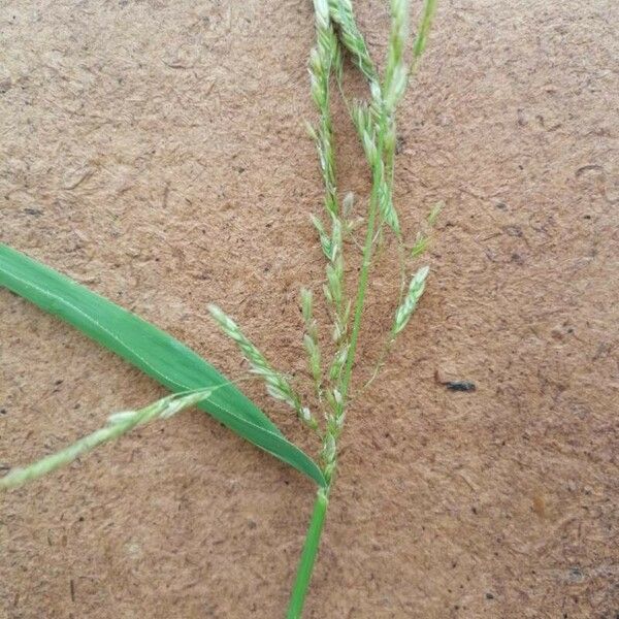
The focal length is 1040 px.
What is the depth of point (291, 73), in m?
0.200
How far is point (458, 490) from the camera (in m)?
0.196
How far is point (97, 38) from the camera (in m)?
0.200
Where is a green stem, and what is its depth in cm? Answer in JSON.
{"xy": [363, 270], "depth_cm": 17.7}
